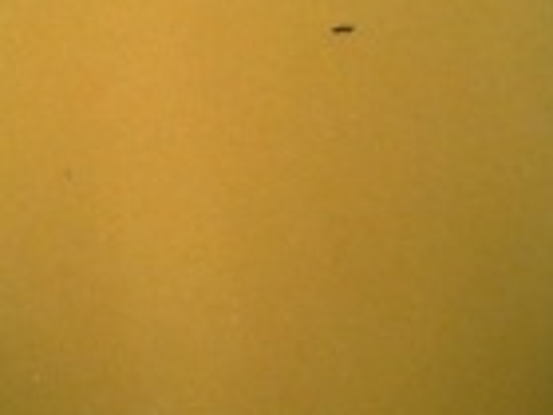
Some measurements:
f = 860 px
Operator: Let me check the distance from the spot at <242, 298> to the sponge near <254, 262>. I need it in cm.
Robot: 0.3 cm
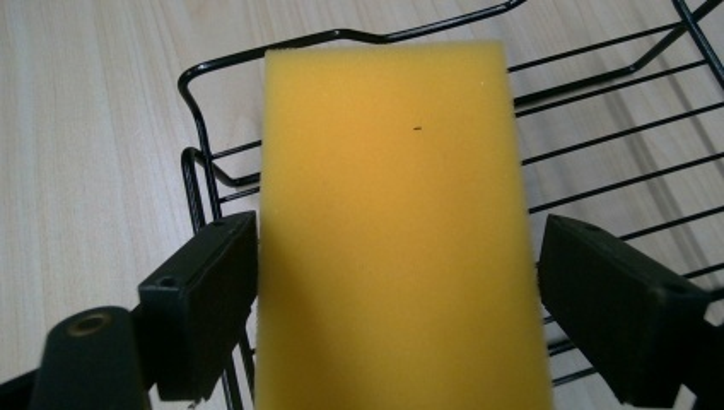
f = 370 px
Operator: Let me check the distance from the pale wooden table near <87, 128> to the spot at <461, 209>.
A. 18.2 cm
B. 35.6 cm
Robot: A.
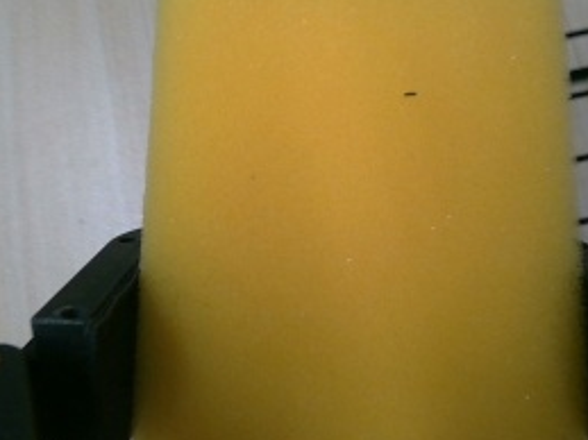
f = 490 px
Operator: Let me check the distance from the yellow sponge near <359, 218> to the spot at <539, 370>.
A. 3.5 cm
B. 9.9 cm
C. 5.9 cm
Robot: A.
